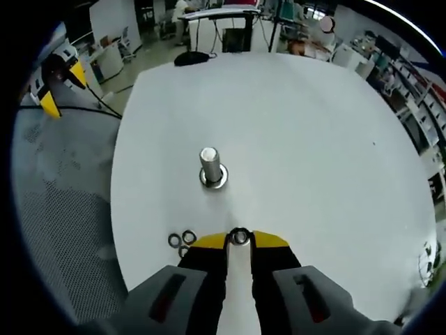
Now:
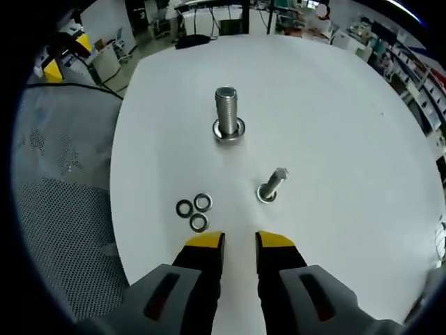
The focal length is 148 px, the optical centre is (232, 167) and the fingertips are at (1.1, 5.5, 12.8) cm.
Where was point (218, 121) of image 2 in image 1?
[203, 170]
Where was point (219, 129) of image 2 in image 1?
[205, 176]
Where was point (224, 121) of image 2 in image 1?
[209, 172]
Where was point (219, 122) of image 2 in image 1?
[204, 171]
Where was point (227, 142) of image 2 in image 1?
[212, 188]
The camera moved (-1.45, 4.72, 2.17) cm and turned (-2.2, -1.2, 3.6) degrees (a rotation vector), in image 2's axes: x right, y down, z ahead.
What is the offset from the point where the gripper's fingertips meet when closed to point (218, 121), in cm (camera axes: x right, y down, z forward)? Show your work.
In image 1: (203, 170)
Lens distortion: small
Corrected for the turn = (203, 170) rotated by (2.2, 1.2, -3.6) degrees = (206, 166)
Parallax in y = 166 - 121 = 45 px
Pixels from centre = 166 - 167 = -1 px
Depth = (focal length · move down - pixels from centre · move ahead) / parallax = (148 · 4.72 - (-1) · 2.17) / 45 = (698.56 - (-2.17)) / 45 = 700.73 / 45 = 15.6 cm
Right of the camera ≈ -1.6 cm
Down from the camera ≈ -5.0 cm
Offset = (right, down, depth) - fingertips = (-1.6, -5.0, 15.6) - (1.1, 5.5, 12.8) = (-2.7, -10.5, 2.8) cm
Is that point where the fingertips would close? no
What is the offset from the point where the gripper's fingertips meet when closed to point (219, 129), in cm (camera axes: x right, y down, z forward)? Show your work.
In image 1: (205, 176)
Lens distortion: small
Corrected for the turn = (205, 176) rotated by (2.2, 1.2, -3.6) degrees = (209, 172)
Parallax in y = 172 - 129 = 43 px
Pixels from centre = 172 - 167 = 5 px
Depth = (focal length · move down - pixels from centre · move ahead) / parallax = (148 · 4.72 - 5 · 2.17) / 43 = (698.56 - 10.85) / 43 = 687.71 / 43 = 16.0 cm
Right of the camera ≈ -1.4 cm
Down from the camera ≈ -4.3 cm
Offset = (right, down, depth) - fingertips = (-1.4, -4.3, 16.0) - (1.1, 5.5, 12.8) = (-2.5, -9.8, 3.2) cm
Is that point where the fingertips would close? no
